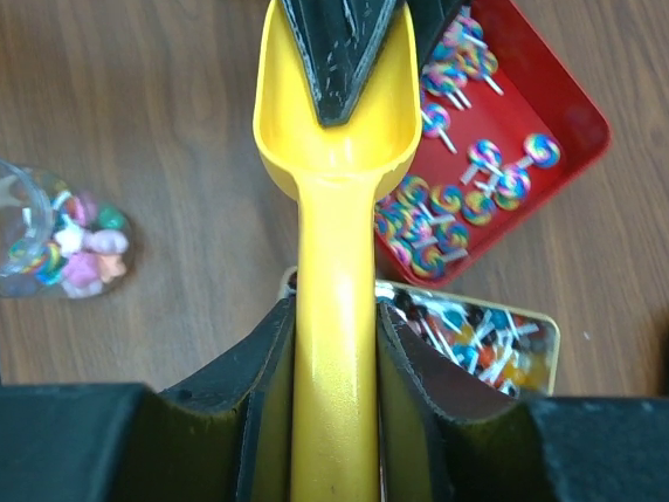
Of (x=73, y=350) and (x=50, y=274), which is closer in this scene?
(x=50, y=274)

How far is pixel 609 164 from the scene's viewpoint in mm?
378

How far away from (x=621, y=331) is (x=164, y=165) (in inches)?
15.04

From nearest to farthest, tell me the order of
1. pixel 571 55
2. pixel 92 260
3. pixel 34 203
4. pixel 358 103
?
pixel 358 103
pixel 34 203
pixel 92 260
pixel 571 55

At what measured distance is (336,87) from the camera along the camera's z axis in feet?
0.601

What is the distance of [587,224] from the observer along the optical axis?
370 millimetres

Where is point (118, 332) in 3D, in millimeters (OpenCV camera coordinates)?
(-156, 59, 333)

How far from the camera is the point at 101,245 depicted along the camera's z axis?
30.7cm

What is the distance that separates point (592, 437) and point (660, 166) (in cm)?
44.2

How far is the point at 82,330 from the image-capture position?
1.087ft

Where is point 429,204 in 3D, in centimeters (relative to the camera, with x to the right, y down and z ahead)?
(7.4, -3.6, 35.5)

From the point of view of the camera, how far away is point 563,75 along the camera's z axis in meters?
0.324

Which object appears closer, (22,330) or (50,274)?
(50,274)

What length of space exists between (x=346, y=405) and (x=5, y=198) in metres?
0.208

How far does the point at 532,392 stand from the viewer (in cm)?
33.2

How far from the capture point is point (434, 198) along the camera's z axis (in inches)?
13.93

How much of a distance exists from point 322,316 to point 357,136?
9.5 cm

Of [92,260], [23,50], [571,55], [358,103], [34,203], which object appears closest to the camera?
[358,103]

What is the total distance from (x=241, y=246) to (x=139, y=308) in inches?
3.39

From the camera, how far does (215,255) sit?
13.58 inches

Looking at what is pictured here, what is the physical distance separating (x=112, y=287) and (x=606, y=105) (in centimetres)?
42.2

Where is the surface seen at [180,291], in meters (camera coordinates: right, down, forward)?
(-0.113, 0.030, 0.340)

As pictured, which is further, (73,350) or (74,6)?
(74,6)
